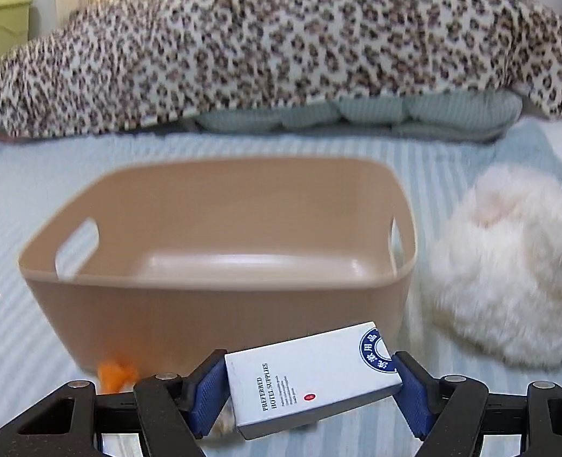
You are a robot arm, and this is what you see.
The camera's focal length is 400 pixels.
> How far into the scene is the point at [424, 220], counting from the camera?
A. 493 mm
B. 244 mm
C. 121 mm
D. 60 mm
A. 493 mm
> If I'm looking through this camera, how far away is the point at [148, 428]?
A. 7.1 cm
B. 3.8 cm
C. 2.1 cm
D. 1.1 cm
A. 7.1 cm
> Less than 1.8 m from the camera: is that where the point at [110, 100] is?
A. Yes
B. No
A. Yes
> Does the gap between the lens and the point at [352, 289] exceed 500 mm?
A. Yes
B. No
B. No
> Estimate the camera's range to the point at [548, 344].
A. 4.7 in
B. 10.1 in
B. 10.1 in
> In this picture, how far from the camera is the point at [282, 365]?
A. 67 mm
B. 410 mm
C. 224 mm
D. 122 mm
D. 122 mm
